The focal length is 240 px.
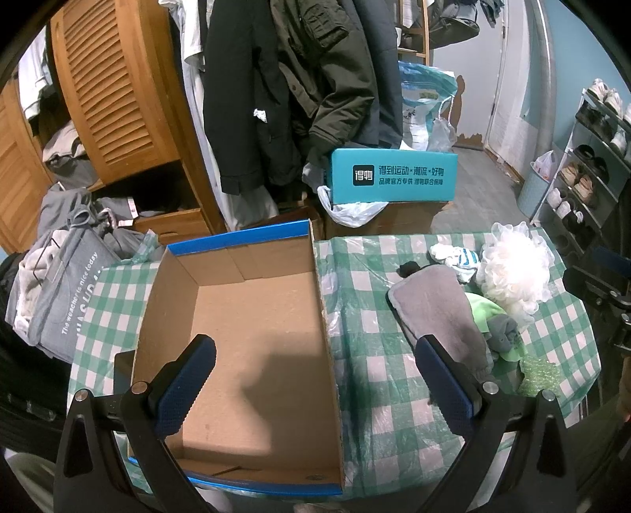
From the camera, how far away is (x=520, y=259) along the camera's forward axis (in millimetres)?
270

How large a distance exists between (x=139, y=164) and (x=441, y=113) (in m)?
0.89

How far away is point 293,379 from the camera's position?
29.9cm

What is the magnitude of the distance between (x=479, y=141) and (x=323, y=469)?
2.14m

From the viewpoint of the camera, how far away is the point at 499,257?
0.30 meters

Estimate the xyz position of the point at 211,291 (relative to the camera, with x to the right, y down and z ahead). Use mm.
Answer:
(-180, 45, 394)

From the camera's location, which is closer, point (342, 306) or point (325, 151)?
point (342, 306)

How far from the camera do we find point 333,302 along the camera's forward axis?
0.35 metres

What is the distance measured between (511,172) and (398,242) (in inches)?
65.57

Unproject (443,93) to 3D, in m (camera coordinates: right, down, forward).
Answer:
(0.313, -0.417, 0.411)

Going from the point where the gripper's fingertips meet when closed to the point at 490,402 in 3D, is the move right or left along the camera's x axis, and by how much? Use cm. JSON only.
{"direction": "right", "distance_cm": 5.6}

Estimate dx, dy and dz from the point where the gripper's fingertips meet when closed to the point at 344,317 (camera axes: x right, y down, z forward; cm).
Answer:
(4.2, 3.7, 20.0)

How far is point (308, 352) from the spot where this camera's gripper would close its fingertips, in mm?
208

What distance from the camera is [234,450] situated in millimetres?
237

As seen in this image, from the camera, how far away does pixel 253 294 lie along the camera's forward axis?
0.38 metres

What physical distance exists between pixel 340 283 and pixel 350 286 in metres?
0.01

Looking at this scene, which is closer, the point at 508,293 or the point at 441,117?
the point at 508,293

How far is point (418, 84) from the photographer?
0.44 metres

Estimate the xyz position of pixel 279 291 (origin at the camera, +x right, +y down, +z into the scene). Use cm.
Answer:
(-5.6, 4.0, 38.3)

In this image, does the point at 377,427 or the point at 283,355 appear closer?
the point at 377,427

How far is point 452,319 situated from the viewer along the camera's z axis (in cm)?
28.0

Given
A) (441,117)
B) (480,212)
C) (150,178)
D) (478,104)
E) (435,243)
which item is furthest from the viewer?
(478,104)

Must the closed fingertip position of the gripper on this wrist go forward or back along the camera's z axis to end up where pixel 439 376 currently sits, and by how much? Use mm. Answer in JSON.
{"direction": "back", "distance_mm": 53}

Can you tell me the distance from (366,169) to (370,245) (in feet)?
0.73

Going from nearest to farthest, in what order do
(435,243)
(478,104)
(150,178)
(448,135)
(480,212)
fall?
(435,243) < (448,135) < (150,178) < (480,212) < (478,104)

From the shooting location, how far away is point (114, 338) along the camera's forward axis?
34.2 cm
